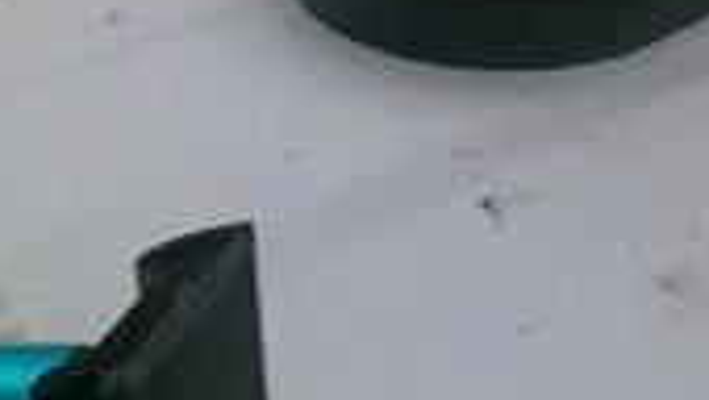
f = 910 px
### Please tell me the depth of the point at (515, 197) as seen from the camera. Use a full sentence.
Relative to the camera, the point at (515, 197) sits at a depth of 23.3 cm.

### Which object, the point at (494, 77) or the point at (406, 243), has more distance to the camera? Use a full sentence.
Of the two, the point at (494, 77) and the point at (406, 243), the farther is the point at (494, 77).

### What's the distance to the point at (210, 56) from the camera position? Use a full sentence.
The image puts the point at (210, 56) at a depth of 29.7 cm.

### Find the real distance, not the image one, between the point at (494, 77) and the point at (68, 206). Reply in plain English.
Straight-line distance, the point at (494, 77) to the point at (68, 206): 12.7 cm.

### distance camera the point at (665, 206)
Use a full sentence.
In this image, the depth of the point at (665, 206) is roughly 22.6 cm.

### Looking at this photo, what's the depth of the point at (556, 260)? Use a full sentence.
The z-distance from the camera to the point at (556, 260) is 21.3 cm.

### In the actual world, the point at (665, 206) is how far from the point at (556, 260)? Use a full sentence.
The direct distance between the point at (665, 206) and the point at (556, 260) works out to 3.6 cm.

